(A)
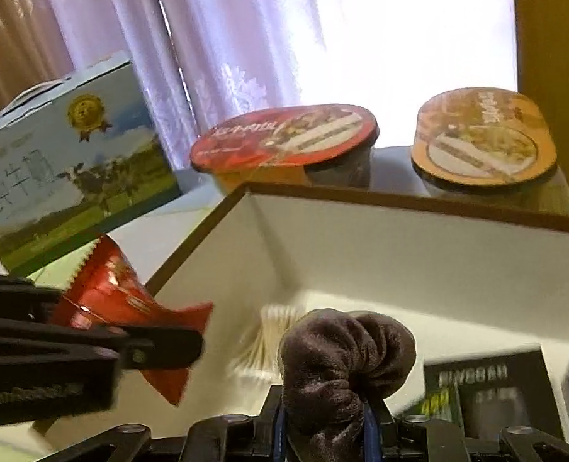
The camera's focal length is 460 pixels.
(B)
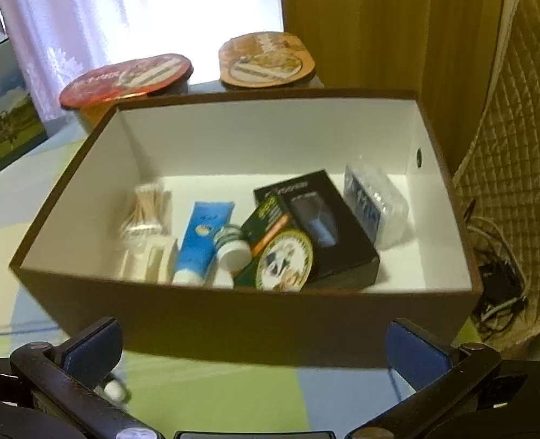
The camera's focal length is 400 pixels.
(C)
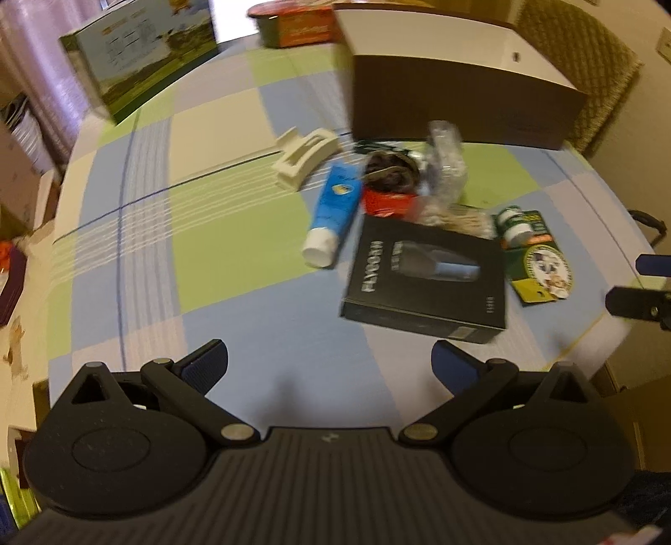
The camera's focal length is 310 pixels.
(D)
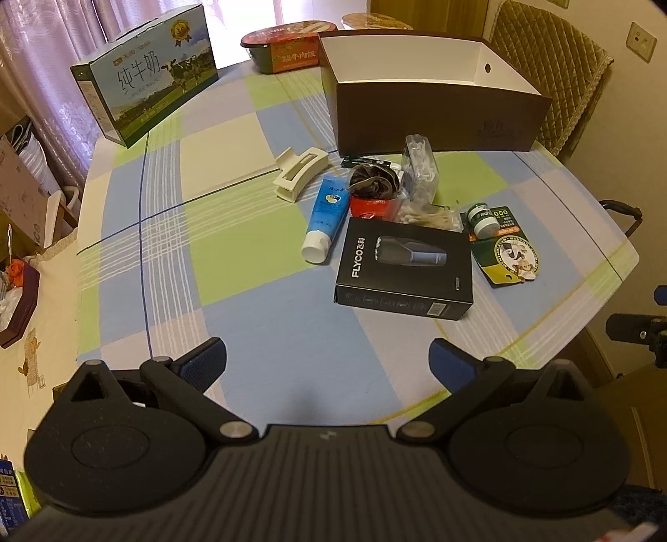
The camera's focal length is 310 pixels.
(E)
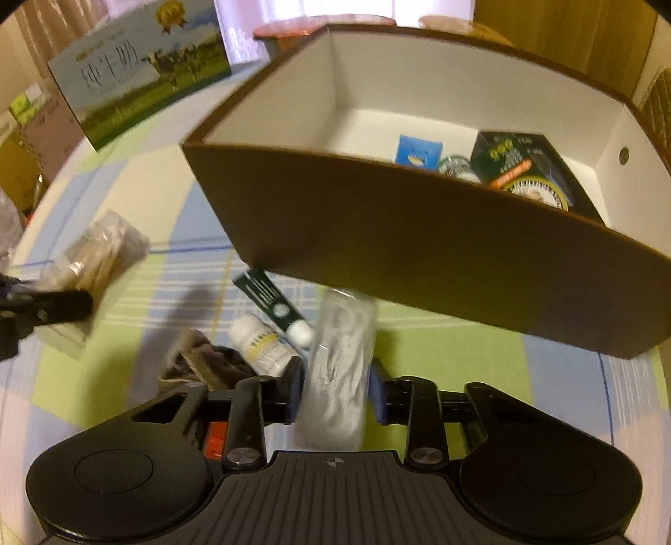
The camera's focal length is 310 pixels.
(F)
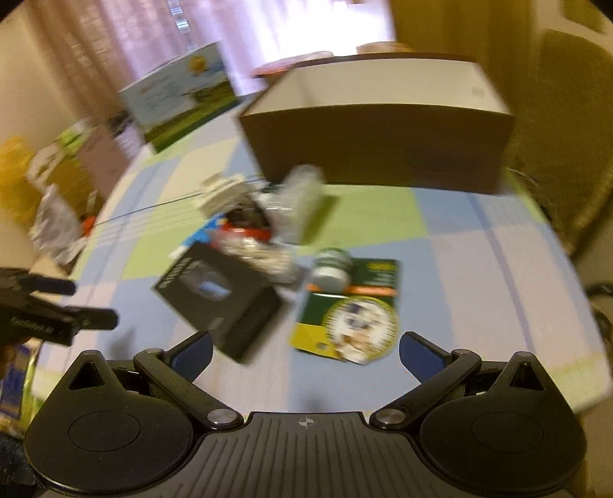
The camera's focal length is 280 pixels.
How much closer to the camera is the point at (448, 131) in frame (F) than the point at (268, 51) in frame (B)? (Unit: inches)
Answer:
11.4
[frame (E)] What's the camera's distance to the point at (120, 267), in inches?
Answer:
5.9
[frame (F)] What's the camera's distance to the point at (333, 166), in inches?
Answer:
14.1
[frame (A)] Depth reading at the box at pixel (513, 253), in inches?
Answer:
10.9
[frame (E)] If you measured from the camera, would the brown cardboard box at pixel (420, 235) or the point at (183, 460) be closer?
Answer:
point at (183, 460)
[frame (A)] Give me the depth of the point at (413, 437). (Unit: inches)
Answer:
3.5
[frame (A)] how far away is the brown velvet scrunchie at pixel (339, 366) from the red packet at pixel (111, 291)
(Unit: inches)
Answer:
4.4
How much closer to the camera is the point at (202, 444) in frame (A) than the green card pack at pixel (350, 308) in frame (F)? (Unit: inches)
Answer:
7.3
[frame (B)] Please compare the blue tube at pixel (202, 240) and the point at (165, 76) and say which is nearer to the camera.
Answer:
blue tube at pixel (202, 240)
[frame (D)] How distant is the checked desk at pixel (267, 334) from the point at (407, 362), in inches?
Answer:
5.4
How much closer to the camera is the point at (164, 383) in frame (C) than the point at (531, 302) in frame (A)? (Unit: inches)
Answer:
8.5
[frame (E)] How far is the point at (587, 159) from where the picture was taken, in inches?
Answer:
10.2
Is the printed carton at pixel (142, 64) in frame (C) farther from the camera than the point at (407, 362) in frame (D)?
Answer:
yes
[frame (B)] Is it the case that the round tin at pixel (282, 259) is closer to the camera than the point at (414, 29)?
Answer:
yes
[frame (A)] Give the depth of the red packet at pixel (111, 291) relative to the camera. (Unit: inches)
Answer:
7.5
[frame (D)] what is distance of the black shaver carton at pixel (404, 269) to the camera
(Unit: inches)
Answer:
10.9
